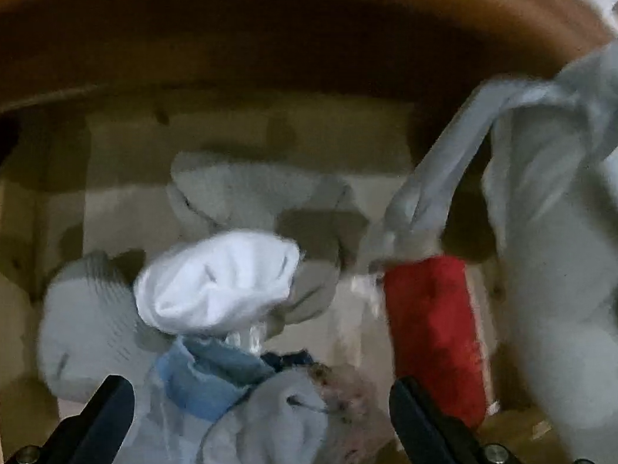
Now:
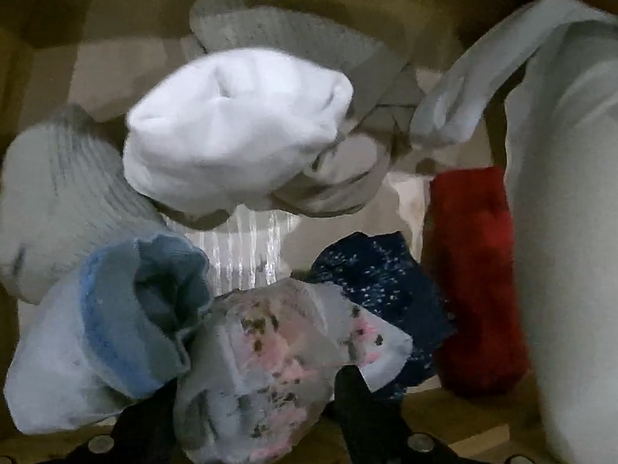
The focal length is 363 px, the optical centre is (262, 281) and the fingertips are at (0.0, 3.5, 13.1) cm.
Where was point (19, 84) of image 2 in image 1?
[42, 228]
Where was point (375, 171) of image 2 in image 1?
[328, 283]
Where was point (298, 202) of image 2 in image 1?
[270, 317]
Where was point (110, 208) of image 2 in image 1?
[129, 333]
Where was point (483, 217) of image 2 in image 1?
[425, 302]
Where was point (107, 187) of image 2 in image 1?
[125, 317]
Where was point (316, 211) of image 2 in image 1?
[286, 320]
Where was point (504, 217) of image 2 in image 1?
[443, 299]
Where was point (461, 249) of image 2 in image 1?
[410, 330]
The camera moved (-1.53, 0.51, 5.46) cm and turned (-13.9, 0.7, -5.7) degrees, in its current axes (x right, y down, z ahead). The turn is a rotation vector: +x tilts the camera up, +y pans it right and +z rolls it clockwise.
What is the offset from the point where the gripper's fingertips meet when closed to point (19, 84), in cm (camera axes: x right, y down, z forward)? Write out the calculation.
Match in image 1: (42, 228)
Lens distortion: too large to triangulate
Depth by eye ≈ 14.5 cm
Right of the camera ≈ -13.4 cm
Down from the camera ≈ -10.9 cm
Offset = (right, down, depth) − fingertips = (-13.4, -10.9, 14.5) − (0.0, 3.5, 13.1) = (-13.4, -14.4, 1.4) cm
Is that point where the fingertips would close? no
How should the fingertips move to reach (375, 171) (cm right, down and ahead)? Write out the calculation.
Match in image 1: (328, 283)
Lens distortion: too large to triangulate
Depth by eye ≈ 17.0 cm
Right of the camera ≈ 5.7 cm
Down from the camera ≈ -5.5 cm
Offset = (right, down, depth) − fingertips = (5.7, -5.5, 17.0) − (0.0, 3.5, 13.1) = (5.7, -9.0, 3.9) cm
Is that point where the fingertips would close? no
